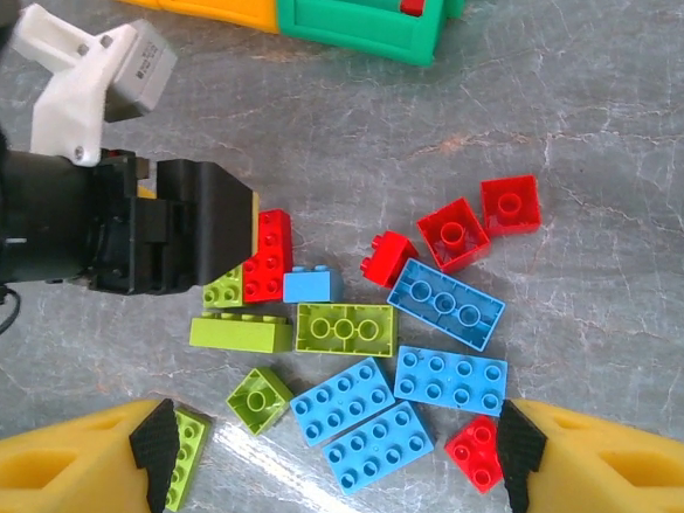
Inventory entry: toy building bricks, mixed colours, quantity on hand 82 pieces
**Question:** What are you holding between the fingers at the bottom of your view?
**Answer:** I'm not holding anything between them.

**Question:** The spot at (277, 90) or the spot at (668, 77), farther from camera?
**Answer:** spot at (277, 90)

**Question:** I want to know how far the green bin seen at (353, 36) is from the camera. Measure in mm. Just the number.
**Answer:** 313

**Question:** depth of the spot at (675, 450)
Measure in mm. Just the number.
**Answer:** 70

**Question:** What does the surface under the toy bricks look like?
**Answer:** It is grey and mottled, with thin pale lines like cracks or scratches running across it.

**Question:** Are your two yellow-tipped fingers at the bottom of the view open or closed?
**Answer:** They are open, with a wide gap between them.

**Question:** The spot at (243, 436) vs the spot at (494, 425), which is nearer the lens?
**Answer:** spot at (494, 425)

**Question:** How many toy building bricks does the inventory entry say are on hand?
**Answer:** The entry says there are 82 pieces on hand.

